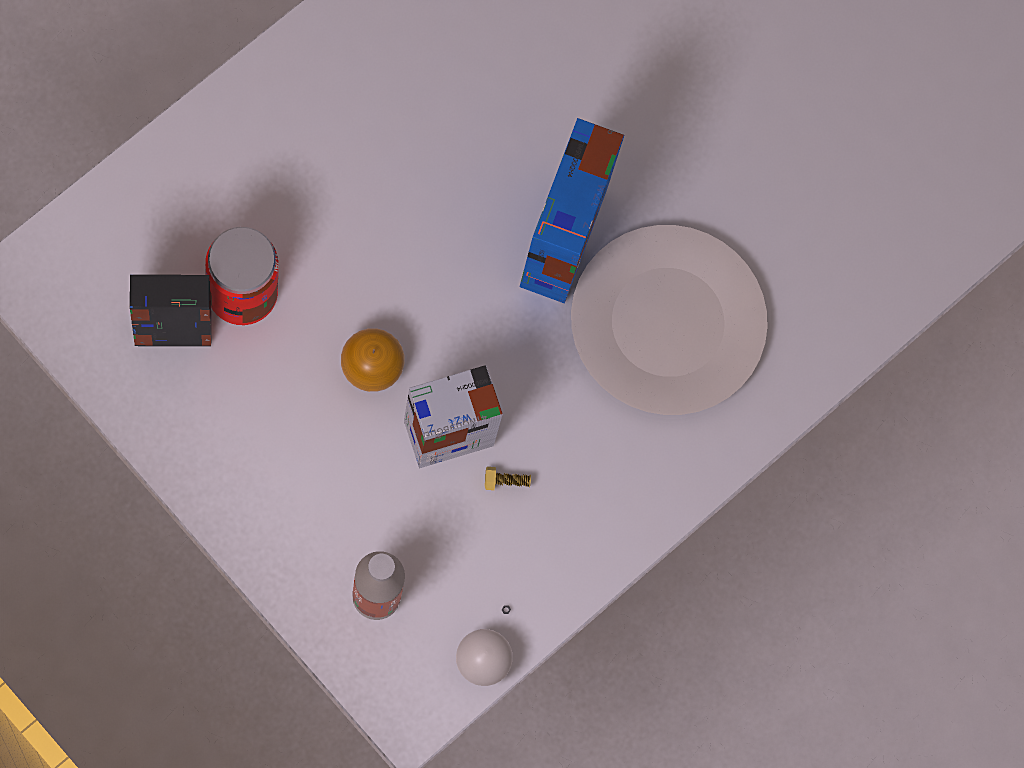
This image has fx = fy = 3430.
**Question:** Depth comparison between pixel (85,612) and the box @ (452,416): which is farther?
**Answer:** pixel (85,612)

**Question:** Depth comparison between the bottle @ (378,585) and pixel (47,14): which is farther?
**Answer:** pixel (47,14)

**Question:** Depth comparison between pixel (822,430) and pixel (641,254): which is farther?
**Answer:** pixel (822,430)

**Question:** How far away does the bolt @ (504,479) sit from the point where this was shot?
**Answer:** 4.09 m

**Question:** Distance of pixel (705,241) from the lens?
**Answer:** 4.19 m

